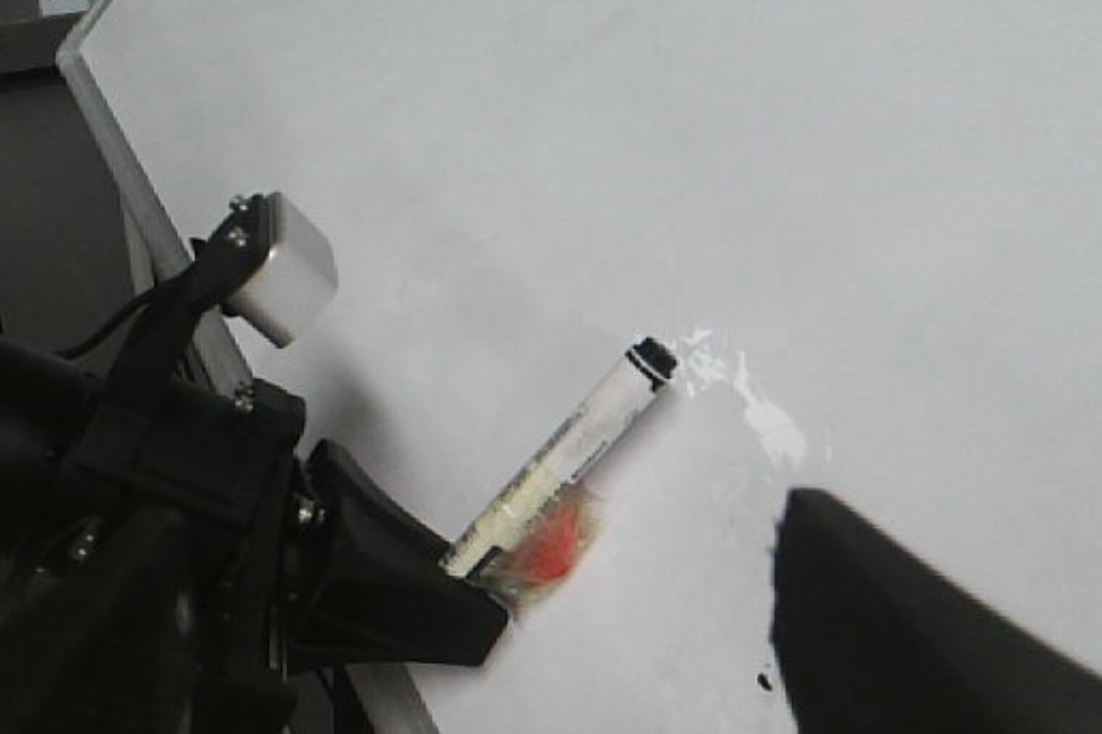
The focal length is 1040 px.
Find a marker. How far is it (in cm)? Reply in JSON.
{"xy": [643, 371], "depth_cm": 32.6}
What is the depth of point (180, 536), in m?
0.11
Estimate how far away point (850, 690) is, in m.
0.10
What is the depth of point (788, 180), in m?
0.33
